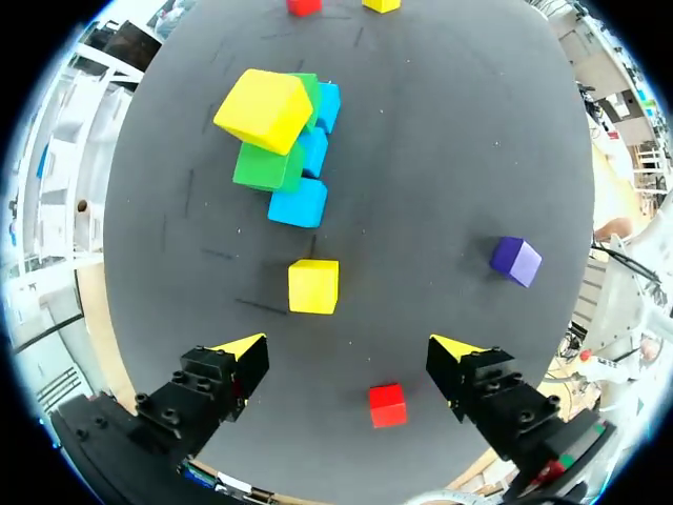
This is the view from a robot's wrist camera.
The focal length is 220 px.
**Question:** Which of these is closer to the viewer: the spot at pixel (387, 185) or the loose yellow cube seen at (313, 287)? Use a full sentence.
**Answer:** Between the spot at pixel (387, 185) and the loose yellow cube seen at (313, 287), the one more in the foreground is the loose yellow cube seen at (313, 287).

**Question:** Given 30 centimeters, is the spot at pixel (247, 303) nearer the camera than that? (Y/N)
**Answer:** Y

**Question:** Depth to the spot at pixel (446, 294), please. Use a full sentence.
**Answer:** The estimated depth of the spot at pixel (446, 294) from the camera is 16.7 centimeters.

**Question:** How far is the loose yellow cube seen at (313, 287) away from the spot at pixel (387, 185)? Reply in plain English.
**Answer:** Straight-line distance, the loose yellow cube seen at (313, 287) to the spot at pixel (387, 185): 9.1 centimeters.

